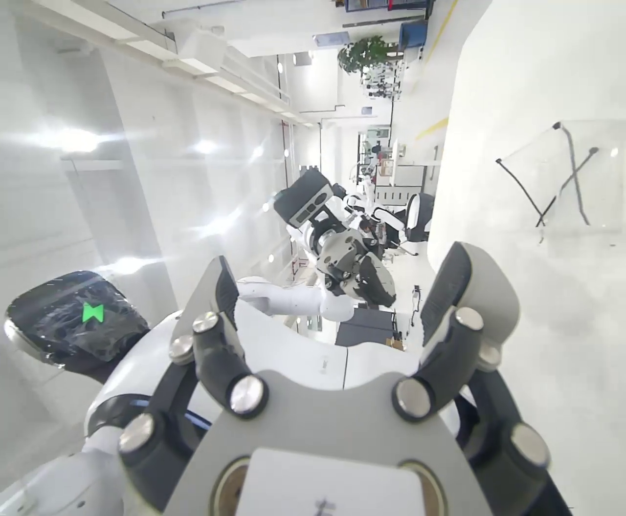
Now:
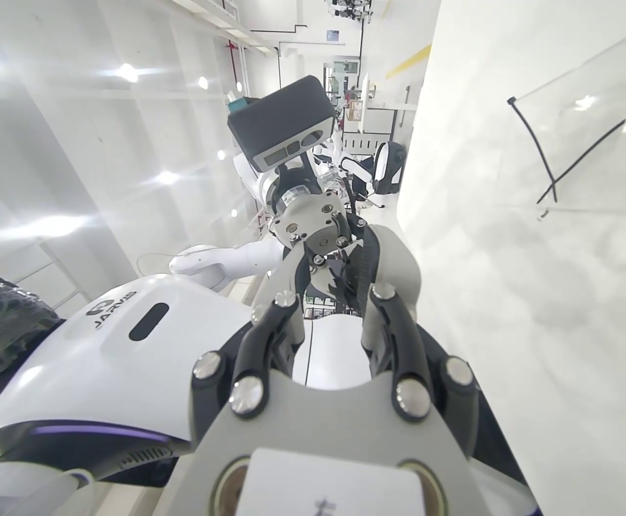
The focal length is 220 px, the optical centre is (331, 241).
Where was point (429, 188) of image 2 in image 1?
[453, 229]
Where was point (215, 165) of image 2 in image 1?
[259, 215]
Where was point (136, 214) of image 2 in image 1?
[190, 257]
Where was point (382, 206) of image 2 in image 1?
[416, 254]
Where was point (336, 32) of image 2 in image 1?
[370, 108]
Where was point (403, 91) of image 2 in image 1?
[431, 150]
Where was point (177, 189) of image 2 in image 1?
[227, 236]
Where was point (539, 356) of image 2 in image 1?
[553, 362]
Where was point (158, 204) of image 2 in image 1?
[209, 248]
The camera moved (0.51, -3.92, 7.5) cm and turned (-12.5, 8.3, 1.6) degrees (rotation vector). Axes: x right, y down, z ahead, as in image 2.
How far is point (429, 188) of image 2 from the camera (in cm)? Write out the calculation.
In image 1: (453, 229)
Lens distortion: small
With the camera's turn undone = (453, 229) rotated by (12.5, -8.3, -1.6) degrees = (417, 179)
Disparity in x = 417 - 429 = -12 px
Pixels from centre = 417 - 331 = 86 px
Depth = (focal length × move right - pixels from centre × move ahead) / disparity = (220 × 0.51 - 86 × 7.5) / (-12) = (112.2 - 645) / (-12) = -532.8 / (-12) = 44.4 cm
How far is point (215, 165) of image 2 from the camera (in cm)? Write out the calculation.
In image 1: (259, 215)
Lens distortion: small
With the camera's turn undone = (259, 215) rotated by (12.5, -8.3, -1.6) degrees = (215, 164)
Disparity in y = 164 - 165 = -1 px, too small to triangulate
Depth by eye ≈ 882.7 cm
